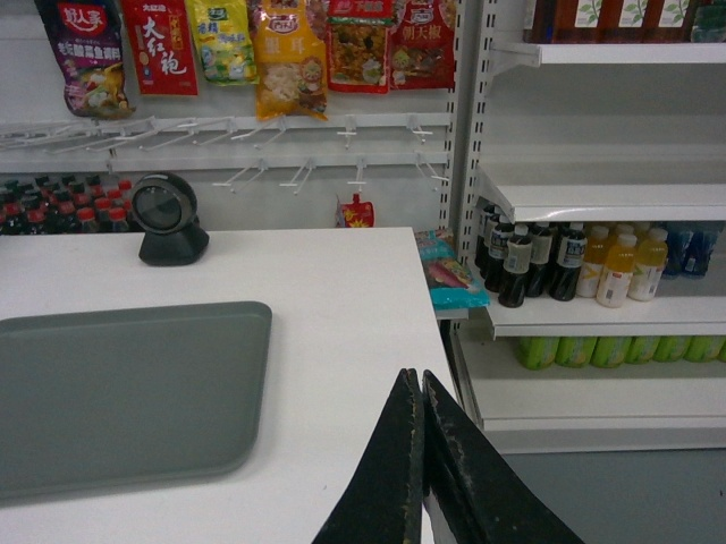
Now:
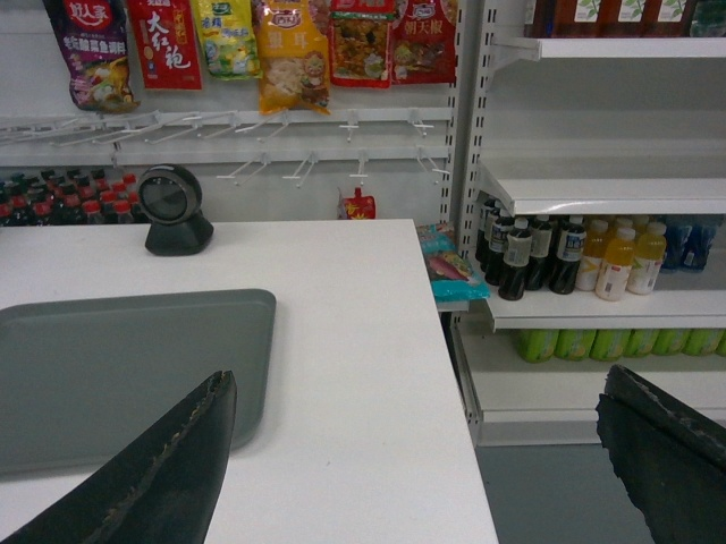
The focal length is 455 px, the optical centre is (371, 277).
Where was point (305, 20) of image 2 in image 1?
[302, 26]
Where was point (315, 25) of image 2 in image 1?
[313, 30]
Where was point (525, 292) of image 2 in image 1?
[526, 299]
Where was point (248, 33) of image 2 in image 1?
[245, 38]
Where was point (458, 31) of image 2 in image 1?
[457, 36]
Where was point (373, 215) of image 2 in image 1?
[372, 222]
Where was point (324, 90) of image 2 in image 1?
[322, 95]
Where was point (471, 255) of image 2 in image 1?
[470, 261]
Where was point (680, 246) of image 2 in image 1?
[681, 252]
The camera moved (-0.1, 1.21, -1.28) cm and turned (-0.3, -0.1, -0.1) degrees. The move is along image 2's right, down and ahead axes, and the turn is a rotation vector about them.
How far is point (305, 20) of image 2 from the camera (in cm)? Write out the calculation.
Match in image 1: (302, 26)
Lens distortion: small
Without the rotation = (302, 26) rotated by (0.3, 0.1, 0.1) degrees = (303, 23)
Shift in y = 23 - 20 = 3 px, too small to triangulate
Estimated depth ≈ 100.4 cm
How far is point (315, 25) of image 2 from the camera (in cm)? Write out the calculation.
Match in image 1: (313, 30)
Lens distortion: small
Without the rotation = (313, 30) rotated by (0.3, 0.1, 0.1) degrees = (314, 27)
Shift in y = 27 - 25 = 2 px, too small to triangulate
Estimated depth ≈ 101.0 cm
